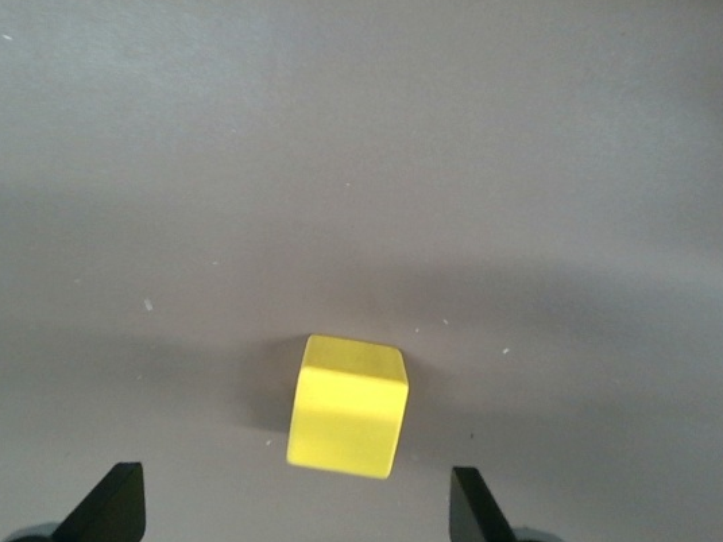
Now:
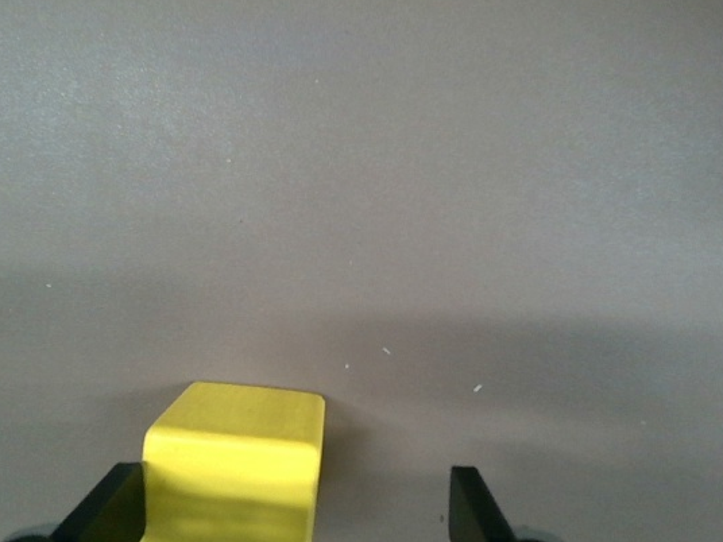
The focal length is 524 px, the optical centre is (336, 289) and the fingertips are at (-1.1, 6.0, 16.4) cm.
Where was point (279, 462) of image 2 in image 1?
[383, 393]
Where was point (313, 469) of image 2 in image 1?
[404, 398]
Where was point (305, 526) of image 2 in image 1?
[394, 433]
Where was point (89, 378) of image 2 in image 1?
[241, 327]
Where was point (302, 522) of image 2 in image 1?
[393, 430]
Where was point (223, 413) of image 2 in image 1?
[342, 358]
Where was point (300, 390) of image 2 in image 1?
[384, 344]
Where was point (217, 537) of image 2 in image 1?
[339, 436]
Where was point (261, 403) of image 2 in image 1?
[363, 353]
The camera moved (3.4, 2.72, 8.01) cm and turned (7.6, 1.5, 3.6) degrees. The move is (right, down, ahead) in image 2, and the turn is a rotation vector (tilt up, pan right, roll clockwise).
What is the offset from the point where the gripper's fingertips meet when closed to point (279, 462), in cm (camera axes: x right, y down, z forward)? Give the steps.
In image 1: (383, 393)
Lens distortion: small
With the camera's turn undone = (383, 393) rotated by (-7.6, -1.5, -3.6) degrees = (380, 464)
Shift in x = 380 - 279 = 101 px
Pixels from centre = 380 - 336 = 44 px
Depth = (focal length * move right - pixels from centre * move ahead) / shift = (524 * 3.4 - 44 * 8.01) / 101 = (1781.6 - 352.44) / 101 = 1429.16 / 101 = 14.2 cm
Right of the camera = (x - centre x) * depth / focal length = (279 - 336) * 14.2 / 524 = -1.5 cm
Down from the camera = (y - centre y) * depth / focal length = (462 - 289) * 14.2 / 524 = 4.7 cm
From the fingertips = (right, down, depth) - fingertips = (-1.5, 4.7, 14.2) - (-1.1, 6.0, 16.4) = (-0.4, -1.3, -2.2) cm
Between the fingers? maybe
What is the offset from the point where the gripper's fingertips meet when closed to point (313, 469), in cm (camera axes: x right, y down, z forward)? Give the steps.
In image 1: (404, 398)
Lens distortion: small
With the camera's turn undone = (404, 398) rotated by (-7.6, -1.5, -3.6) degrees = (401, 468)
Shift in x = 401 - 313 = 88 px
Pixels from centre = 401 - 336 = 65 px
Depth = (focal length * move right - pixels from centre * move ahead) / shift = (524 * 3.4 - 65 * 8.01) / 88 = (1781.6 - 520.65) / 88 = 1260.95 / 88 = 14.3 cm
Right of the camera = (x - centre x) * depth / focal length = (313 - 336) * 14.3 / 524 = -0.6 cm
Down from the camera = (y - centre y) * depth / focal length = (469 - 289) * 14.3 / 524 = 4.9 cm
From the fingertips = (right, down, depth) - fingertips = (-0.6, 4.9, 14.3) - (-1.1, 6.0, 16.4) = (0.5, -1.1, -2.1) cm
Between the fingers? maybe
